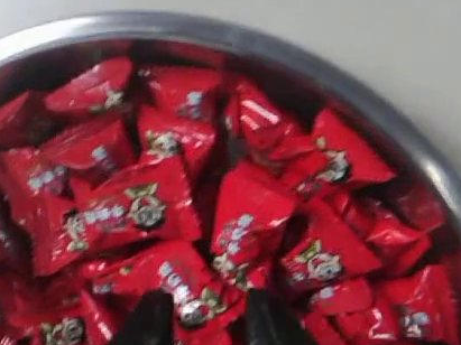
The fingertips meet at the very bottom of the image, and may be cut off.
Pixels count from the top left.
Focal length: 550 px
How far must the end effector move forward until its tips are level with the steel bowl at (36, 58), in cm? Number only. 8.1
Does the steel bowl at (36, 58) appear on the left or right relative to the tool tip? left
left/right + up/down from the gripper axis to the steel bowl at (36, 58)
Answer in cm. left: 5.5, up: 4.6
